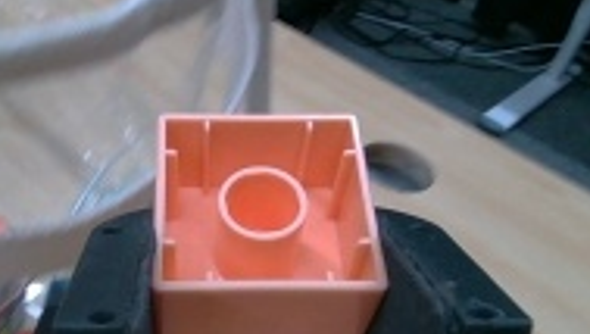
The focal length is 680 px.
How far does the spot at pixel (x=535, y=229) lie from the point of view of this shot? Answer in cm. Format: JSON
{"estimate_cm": 42.5}
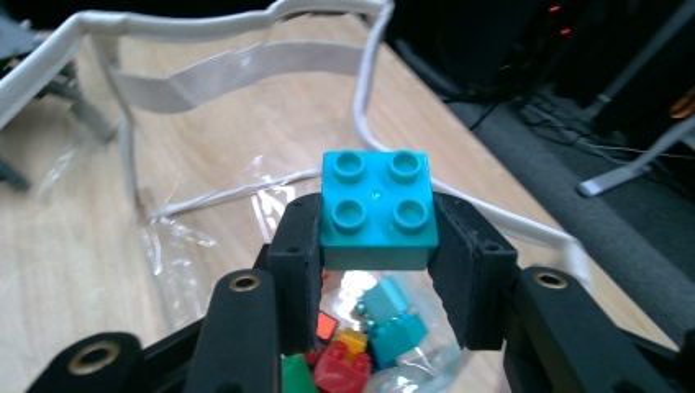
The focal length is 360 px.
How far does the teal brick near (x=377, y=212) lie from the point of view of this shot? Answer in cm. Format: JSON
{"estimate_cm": 8.6}
